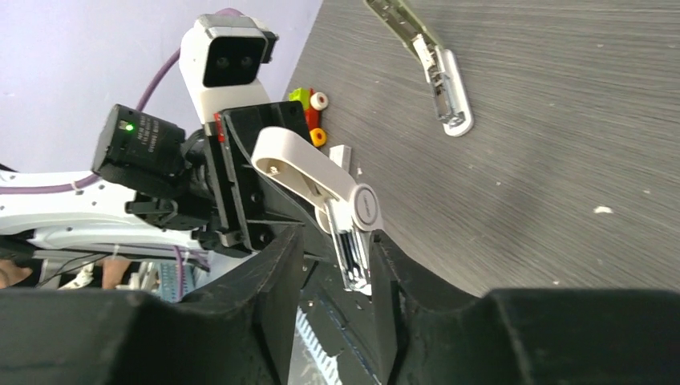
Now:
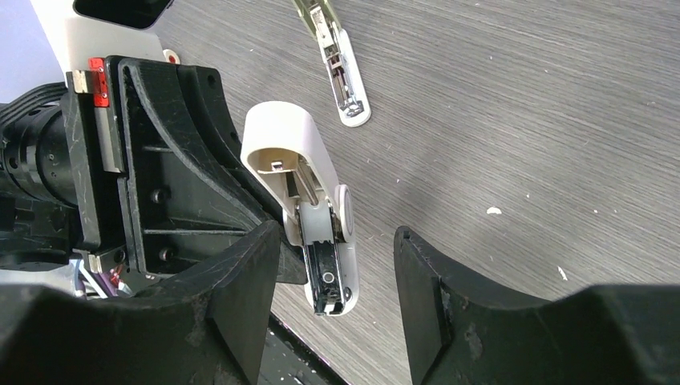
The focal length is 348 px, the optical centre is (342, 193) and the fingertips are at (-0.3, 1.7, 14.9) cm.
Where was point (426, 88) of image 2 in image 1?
[527, 90]
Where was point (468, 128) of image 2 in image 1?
[573, 124]
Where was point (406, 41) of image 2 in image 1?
[507, 48]
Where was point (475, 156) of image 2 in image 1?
[580, 153]
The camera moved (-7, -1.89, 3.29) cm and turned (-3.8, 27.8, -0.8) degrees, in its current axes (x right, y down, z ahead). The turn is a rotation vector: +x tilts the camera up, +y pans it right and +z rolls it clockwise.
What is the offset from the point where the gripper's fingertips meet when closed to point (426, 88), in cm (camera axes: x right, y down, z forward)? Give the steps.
Match in image 1: (527, 90)
Lens distortion: small
With the camera's turn undone = (527, 90) rotated by (3.8, -27.8, 0.8) degrees = (346, 79)
Disparity in x = 346 - 426 = -80 px
Pixels from centre = 346 - 342 = 4 px
Depth = (focal length · move right - pixels from centre · move ahead) / disparity = (348 · (-7) - 4 · 3.29) / (-80) = (-2436 - 13.16) / (-80) = -2449.16 / (-80) = 30.6 cm
Right of the camera = (x - centre x) · depth / focal length = (426 - 342) · 30.6 / 348 = 7.4 cm
Down from the camera = (y - centre y) · depth / focal length = (88 - 193) · 30.6 / 348 = -9.2 cm
From the fingertips = (right, down, depth) - fingertips = (7.4, -9.2, 30.6) - (-0.3, 1.7, 14.9) = (7.7, -10.9, 15.7) cm
Would the fingertips close on that exact spot? no
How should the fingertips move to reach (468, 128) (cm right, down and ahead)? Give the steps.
Match in image 1: (573, 124)
Lens distortion: small
With the camera's turn undone = (573, 124) rotated by (3.8, -27.8, 0.8) degrees = (380, 114)
Disparity in x = 380 - 468 = -88 px
Pixels from centre = 380 - 342 = 38 px
Depth = (focal length · move right - pixels from centre · move ahead) / disparity = (348 · (-7) - 38 · 3.29) / (-88) = (-2436 - 125.02) / (-88) = -2561.02 / (-88) = 29.1 cm
Right of the camera = (x - centre x) · depth / focal length = (468 - 342) · 29.1 / 348 = 10.5 cm
Down from the camera = (y - centre y) · depth / focal length = (128 - 193) · 29.1 / 348 = -5.4 cm
From the fingertips = (right, down, depth) - fingertips = (10.5, -5.4, 29.1) - (-0.3, 1.7, 14.9) = (10.8, -7.1, 14.2) cm
Would the fingertips close on that exact spot? no
